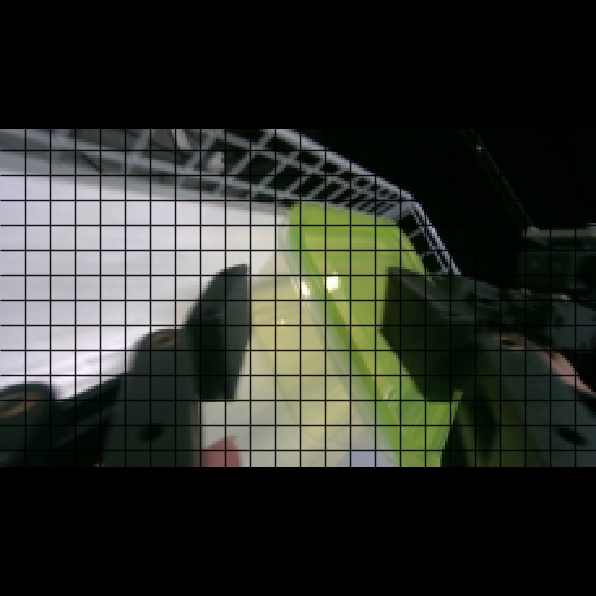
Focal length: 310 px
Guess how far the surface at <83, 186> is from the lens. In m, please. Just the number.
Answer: 0.119
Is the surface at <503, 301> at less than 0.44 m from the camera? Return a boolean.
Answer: true
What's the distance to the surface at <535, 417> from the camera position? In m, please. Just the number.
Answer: 0.052
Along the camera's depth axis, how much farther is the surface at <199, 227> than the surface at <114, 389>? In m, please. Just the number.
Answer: 0.087
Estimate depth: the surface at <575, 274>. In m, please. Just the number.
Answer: 0.227
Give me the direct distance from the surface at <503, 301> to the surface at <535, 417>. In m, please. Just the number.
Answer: 0.181
